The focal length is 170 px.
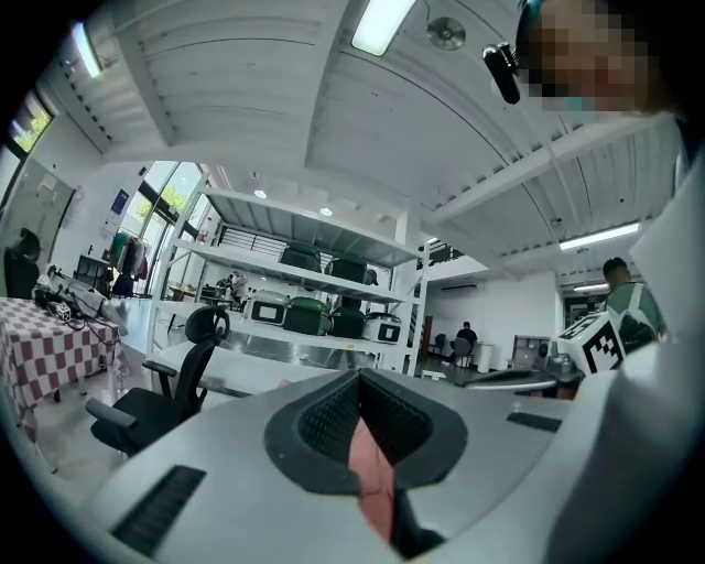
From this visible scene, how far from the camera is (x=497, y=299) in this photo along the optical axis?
11.259 ft

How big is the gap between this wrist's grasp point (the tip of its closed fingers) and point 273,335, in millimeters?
992

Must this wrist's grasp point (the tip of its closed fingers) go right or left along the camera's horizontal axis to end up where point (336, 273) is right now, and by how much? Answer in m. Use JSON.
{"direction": "left", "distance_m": 0.135}

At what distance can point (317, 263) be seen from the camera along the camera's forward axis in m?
1.266

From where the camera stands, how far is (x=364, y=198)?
1.910 m

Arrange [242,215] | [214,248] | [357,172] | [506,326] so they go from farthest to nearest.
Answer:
[506,326], [357,172], [242,215], [214,248]

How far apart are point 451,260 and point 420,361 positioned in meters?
2.648

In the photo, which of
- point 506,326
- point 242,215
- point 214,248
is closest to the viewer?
point 214,248

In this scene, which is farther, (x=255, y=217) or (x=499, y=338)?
(x=499, y=338)

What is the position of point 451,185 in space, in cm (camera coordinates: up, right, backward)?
(113.5, 114.2, -162.8)

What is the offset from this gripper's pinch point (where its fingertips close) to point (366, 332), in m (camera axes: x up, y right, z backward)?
(-0.368, 0.096, -1.245)

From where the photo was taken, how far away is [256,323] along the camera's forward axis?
3.377 feet

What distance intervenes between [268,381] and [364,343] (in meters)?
0.731

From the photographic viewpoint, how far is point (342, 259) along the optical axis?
4.049 ft

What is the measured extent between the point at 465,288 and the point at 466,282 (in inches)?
6.27

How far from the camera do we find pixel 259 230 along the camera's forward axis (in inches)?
58.49

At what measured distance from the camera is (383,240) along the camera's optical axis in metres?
1.278

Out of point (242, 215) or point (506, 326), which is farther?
point (506, 326)

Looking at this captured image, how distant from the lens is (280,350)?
10.522 feet

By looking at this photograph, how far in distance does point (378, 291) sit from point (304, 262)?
0.584m

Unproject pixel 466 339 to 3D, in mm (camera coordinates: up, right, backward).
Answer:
(-1302, 2525, -3200)

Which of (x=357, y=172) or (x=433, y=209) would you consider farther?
(x=433, y=209)

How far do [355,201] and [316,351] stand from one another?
3.160 m

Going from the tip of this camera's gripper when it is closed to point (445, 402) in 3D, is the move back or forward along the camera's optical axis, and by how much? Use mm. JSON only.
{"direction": "back", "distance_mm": 49}

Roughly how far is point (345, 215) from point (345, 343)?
5582mm

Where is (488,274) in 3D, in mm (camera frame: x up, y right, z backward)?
(170, 3205, -3322)

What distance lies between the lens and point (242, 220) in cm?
132.5
